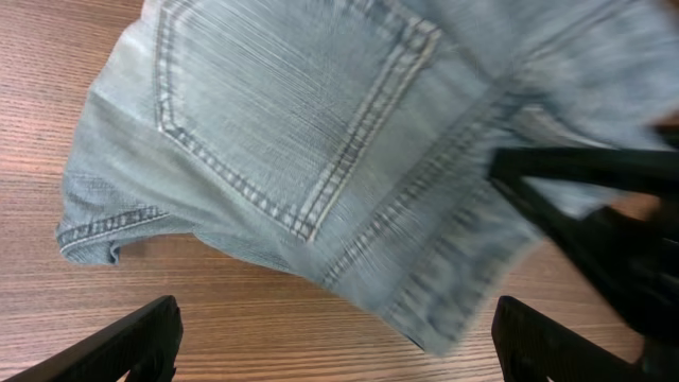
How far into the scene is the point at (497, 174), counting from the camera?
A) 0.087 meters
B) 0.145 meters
B) 0.145 meters
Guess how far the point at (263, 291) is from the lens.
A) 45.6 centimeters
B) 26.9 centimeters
B) 26.9 centimeters
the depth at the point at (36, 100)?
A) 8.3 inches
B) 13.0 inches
A) 8.3 inches
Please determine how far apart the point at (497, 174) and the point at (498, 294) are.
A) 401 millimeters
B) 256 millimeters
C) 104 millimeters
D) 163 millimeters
B) 256 millimeters
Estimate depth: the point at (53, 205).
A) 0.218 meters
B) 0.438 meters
A) 0.218 meters
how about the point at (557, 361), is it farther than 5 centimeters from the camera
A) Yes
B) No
A) Yes
